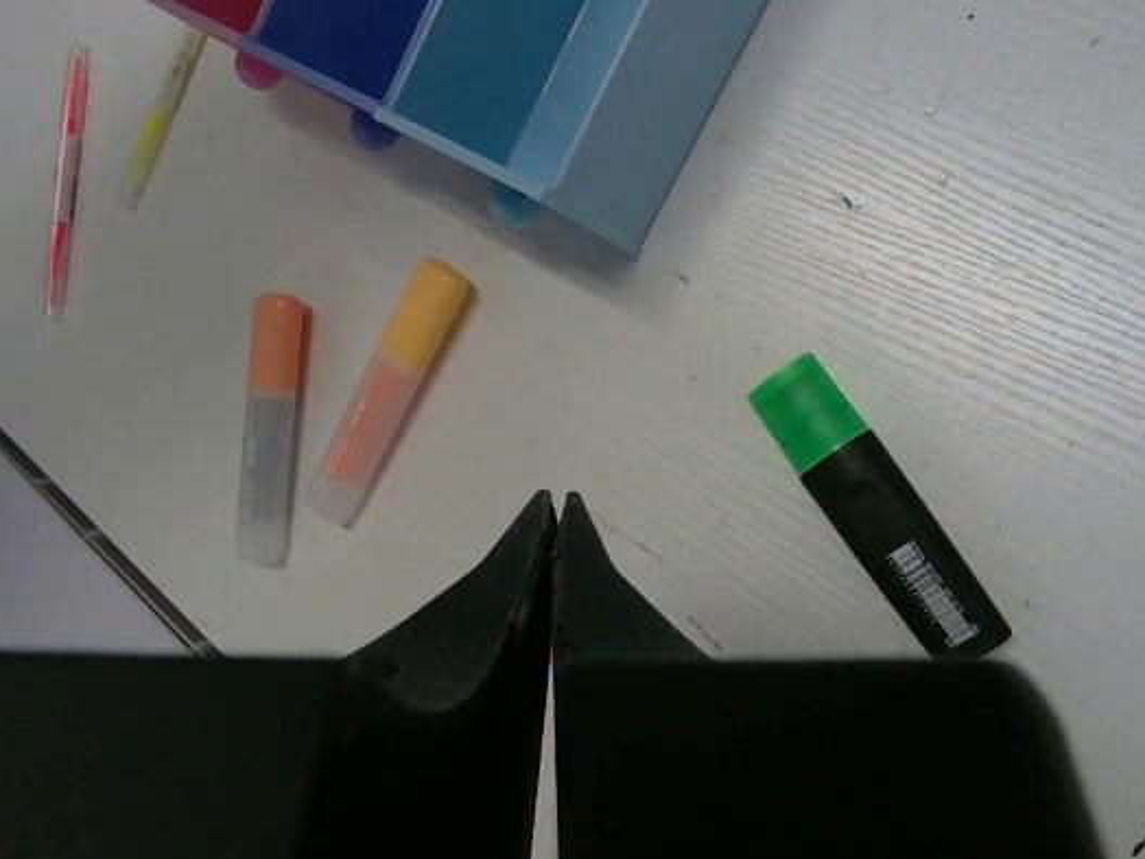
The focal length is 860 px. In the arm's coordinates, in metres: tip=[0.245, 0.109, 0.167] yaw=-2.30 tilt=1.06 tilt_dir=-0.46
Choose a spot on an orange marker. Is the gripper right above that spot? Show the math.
Orange marker: pixel (440, 291)
Going straight down, the gripper lands at: (771, 514)
Error right in the image ≈ -0.126 m
Error up in the image ≈ 0.085 m
Image right, in the arm's axes = (cos(yaw), sin(yaw)) = (cos(-2.30), sin(-2.30)) = (-0.666, -0.746)
Image up, in the arm's axes = (-sin(yaw), cos(yaw)) = (0.746, -0.666)
Move = error right × image right + error up × image up = -0.126 × (-0.666, -0.746) + 0.085 × (0.746, -0.666) = (0.147, 0.037) m
Goal = tip + move = (0.245, 0.109) + (0.147, 0.037) = (0.392, 0.146) m
Distance to move = √(0.147² + 0.037²) = 0.152 m
Lined up (within 0.02 m)? 0.152 ≥ 0.02, so no
